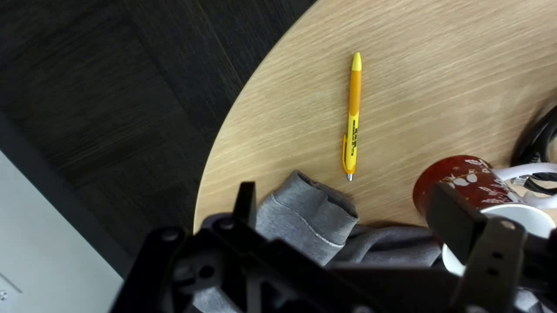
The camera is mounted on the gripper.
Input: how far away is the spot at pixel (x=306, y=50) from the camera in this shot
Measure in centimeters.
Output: 30.4 cm
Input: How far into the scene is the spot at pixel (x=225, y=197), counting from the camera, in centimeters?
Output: 38.4 cm
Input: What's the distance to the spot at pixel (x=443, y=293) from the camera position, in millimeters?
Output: 85 mm
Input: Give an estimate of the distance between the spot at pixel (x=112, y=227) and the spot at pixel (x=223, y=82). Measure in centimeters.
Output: 79.0 cm
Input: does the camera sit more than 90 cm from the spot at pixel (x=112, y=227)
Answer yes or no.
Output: yes
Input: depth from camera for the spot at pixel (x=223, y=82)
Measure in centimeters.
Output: 99.7 cm
